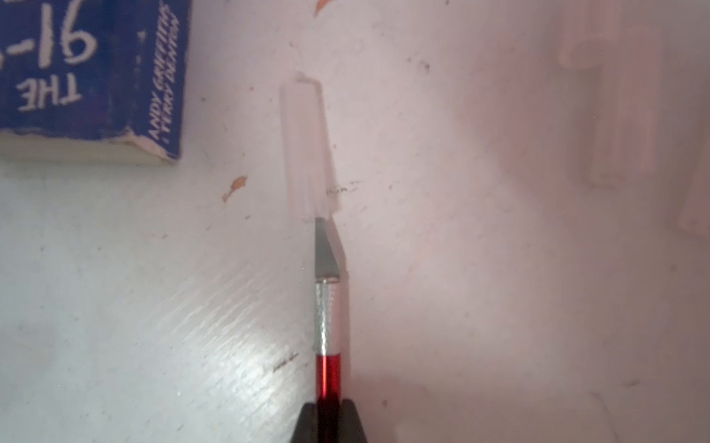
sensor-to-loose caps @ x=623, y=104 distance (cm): 10.0
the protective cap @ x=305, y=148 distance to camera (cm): 10.5
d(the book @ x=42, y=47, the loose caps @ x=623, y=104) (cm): 17.0
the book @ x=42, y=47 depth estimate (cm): 8.7
